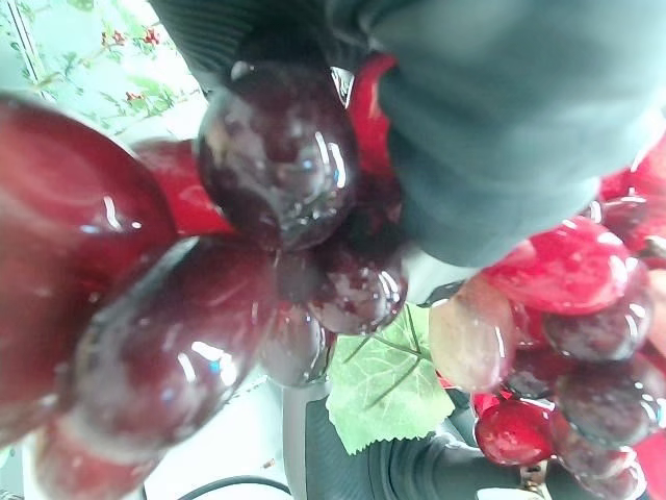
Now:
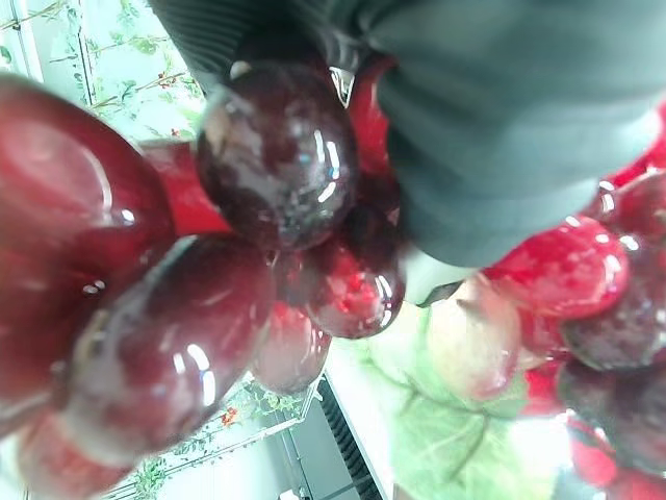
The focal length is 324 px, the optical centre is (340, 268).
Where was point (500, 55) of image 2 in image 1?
on the gripper
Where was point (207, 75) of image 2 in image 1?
on the gripper
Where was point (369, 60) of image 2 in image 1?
on the gripper
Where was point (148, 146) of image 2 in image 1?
on the gripper
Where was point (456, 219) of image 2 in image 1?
on the gripper
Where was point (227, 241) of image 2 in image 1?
on the gripper
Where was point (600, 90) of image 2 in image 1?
on the gripper
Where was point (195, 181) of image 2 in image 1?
on the gripper
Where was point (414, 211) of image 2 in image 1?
on the gripper
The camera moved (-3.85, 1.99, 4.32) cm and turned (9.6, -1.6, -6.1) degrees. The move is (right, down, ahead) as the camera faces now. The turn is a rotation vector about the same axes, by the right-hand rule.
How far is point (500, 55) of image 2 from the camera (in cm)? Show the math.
In image 1: it moves with the camera, so can't triangulate
Depth by eye ≈ 3.8 cm
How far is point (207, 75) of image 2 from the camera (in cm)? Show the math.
In image 1: it moves with the camera, so can't triangulate
Depth by eye ≈ 7.4 cm
